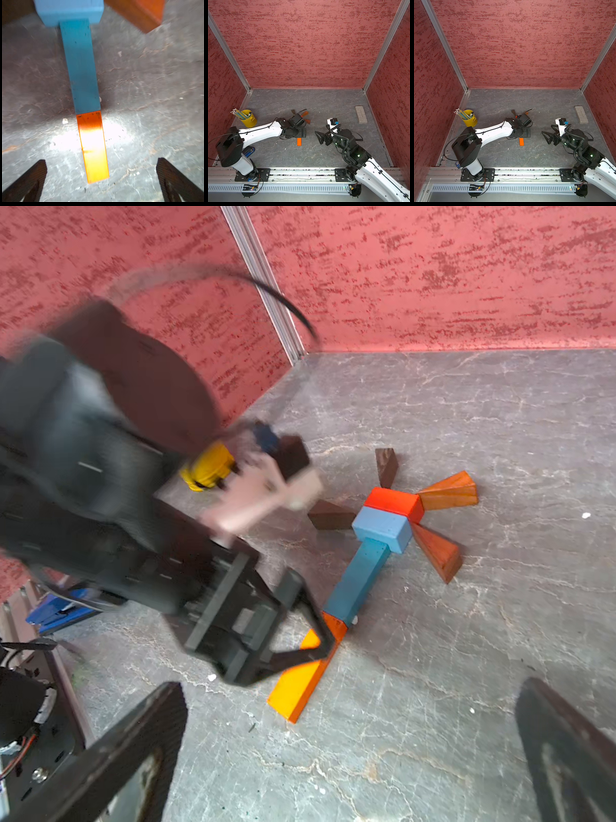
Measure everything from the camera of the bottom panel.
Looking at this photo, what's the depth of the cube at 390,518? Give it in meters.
0.368

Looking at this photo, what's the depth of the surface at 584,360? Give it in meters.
0.429

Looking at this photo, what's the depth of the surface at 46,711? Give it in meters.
0.433

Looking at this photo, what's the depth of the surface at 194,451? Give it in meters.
0.151

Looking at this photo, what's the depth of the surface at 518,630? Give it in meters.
0.269

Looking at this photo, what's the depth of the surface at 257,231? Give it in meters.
0.741

